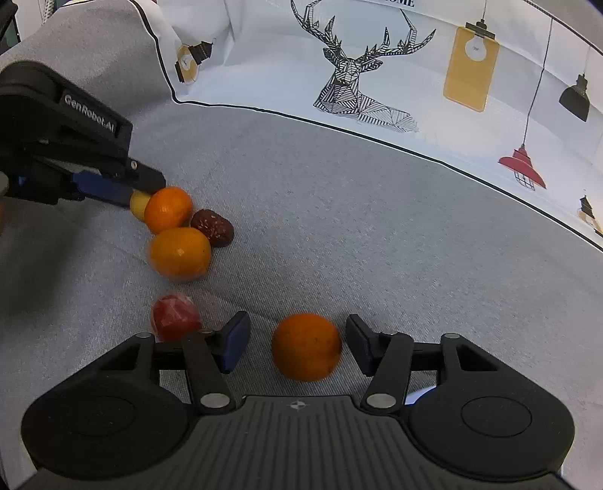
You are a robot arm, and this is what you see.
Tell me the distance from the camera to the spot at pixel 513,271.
About 0.190 metres from the camera.
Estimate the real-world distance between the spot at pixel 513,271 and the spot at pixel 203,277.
Somewhere around 0.249 metres.
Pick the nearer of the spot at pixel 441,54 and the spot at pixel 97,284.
It's the spot at pixel 97,284.
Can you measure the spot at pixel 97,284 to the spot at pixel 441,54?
About 0.448 metres.
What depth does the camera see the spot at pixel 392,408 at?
Approximately 0.054 metres.
